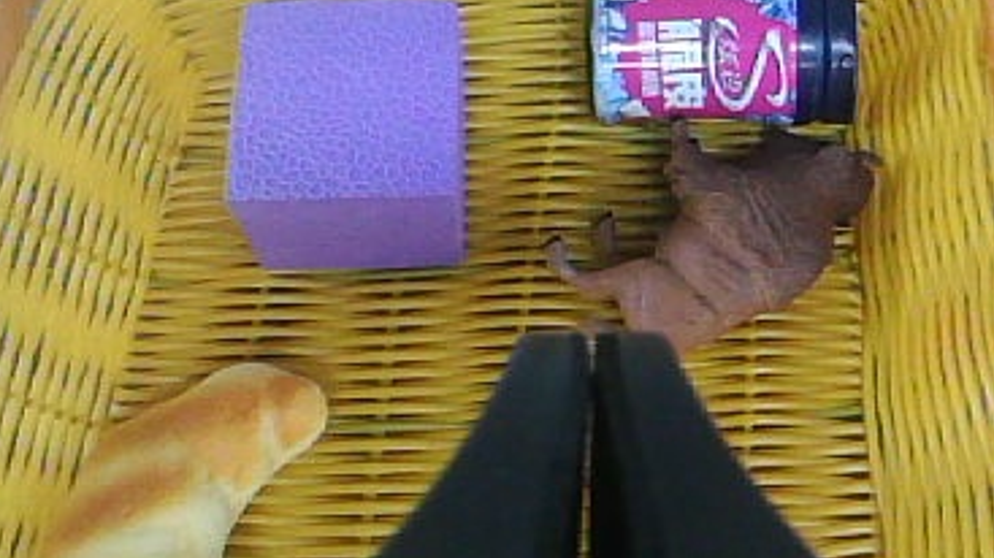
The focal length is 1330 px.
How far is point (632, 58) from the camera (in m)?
0.39
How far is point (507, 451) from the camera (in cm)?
9.0
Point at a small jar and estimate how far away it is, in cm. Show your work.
Location: (702, 44)
Endpoints: (591, 43), (857, 43)
Size in the image = 857 - 591 = 266 px
Real size: about 7.7 cm
Depth = focal length * real size / size in the image = 1330 * 7.7 / 266 = 38.5 cm
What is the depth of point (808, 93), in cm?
39.0
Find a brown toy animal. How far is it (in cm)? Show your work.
Location: (746, 245)
Endpoints: (623, 316), (811, 140)
Size in the image = sqrt((811 - 623)^2 + (316 - 140)^2) = 258 px
Real size: about 7.7 cm
Depth = focal length * real size / size in the image = 1330 * 7.7 / 258 = 39.7 cm
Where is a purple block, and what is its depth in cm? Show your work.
Location: (348, 109)
Endpoints: (346, 1), (346, 266)
Size in the image = 266 - 1 = 265 px
Real size: about 7.7 cm
Depth = focal length * real size / size in the image = 1330 * 7.7 / 265 = 38.6 cm
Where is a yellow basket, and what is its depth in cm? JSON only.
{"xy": [908, 410], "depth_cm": 35.8}
